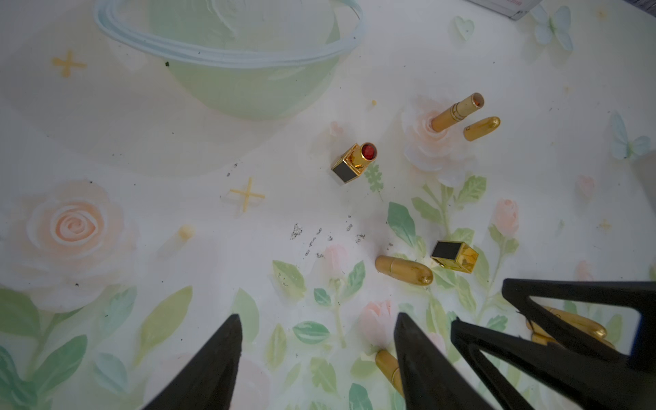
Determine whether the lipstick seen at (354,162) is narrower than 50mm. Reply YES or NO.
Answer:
YES
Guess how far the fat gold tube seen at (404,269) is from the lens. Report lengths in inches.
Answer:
Roughly 8.1in from the viewpoint.
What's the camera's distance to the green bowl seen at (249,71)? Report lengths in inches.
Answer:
That's 9.6in.
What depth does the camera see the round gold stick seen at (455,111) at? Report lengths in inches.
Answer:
Maybe 10.2in.
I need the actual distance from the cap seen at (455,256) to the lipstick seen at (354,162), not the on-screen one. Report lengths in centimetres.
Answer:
Straight line: 14.3cm.
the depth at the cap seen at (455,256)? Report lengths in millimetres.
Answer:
Looks like 240mm.
